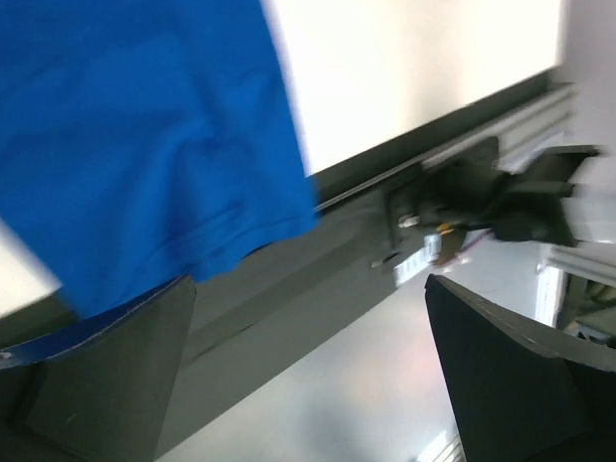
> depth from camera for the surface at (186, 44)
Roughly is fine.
About 24 centimetres
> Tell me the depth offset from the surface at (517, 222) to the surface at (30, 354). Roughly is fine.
About -27 centimetres
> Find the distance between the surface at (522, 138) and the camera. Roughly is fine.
About 51 centimetres
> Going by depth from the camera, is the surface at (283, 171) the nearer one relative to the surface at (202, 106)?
No
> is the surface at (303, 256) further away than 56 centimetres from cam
No
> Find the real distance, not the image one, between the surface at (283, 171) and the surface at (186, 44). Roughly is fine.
About 11 centimetres
